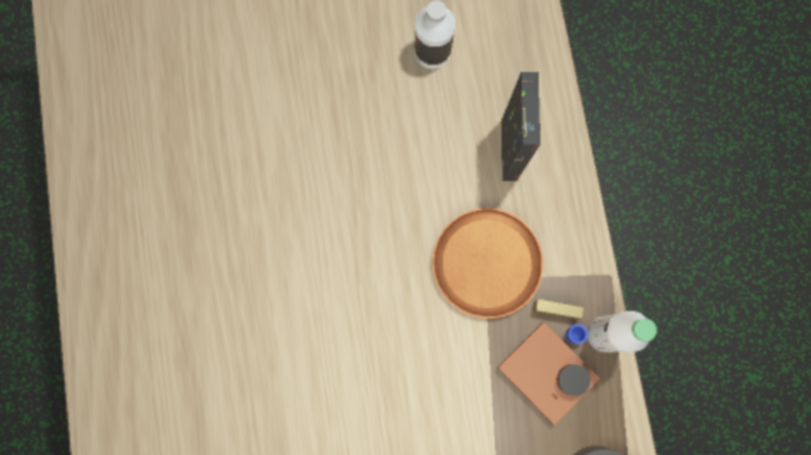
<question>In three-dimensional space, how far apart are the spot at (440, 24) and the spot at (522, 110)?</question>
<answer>8.7 inches</answer>
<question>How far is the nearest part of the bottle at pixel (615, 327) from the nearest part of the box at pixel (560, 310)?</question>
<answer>0.8 inches</answer>
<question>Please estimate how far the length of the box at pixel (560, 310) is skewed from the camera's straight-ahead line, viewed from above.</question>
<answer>80°</answer>
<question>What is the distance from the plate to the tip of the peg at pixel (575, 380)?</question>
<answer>0.8 inches</answer>
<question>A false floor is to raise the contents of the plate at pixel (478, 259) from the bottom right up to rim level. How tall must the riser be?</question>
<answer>0.5 inches</answer>
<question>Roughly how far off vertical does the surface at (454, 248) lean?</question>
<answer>89°</answer>
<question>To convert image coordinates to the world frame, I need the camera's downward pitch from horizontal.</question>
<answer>79°</answer>
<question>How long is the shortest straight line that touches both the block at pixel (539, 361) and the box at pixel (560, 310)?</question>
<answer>0.6 inches</answer>
